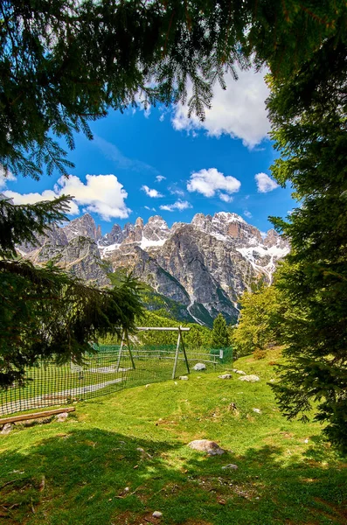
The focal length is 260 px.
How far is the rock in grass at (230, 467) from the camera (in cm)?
553.3
